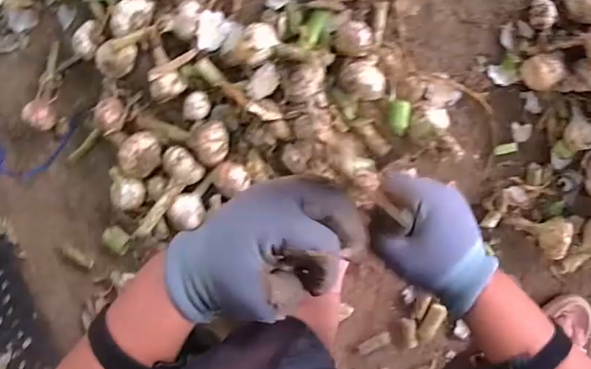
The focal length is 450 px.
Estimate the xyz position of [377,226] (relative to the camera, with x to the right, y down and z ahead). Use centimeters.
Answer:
(6.3, 3.2, 34.2)

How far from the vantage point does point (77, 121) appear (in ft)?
1.767

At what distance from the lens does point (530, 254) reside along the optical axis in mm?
524

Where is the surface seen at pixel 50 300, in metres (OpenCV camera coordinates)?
(-0.383, 0.157, 0.605)

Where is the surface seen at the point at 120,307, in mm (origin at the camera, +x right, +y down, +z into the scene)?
(-124, 79, 289)

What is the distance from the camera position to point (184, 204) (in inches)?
19.96

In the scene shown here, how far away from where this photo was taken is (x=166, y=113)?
529 millimetres

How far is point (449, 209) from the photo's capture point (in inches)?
12.72

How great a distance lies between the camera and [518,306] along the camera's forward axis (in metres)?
0.312

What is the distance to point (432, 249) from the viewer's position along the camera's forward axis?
0.316 meters

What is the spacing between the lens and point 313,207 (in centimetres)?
28.0

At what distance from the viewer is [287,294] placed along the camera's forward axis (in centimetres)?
27.2
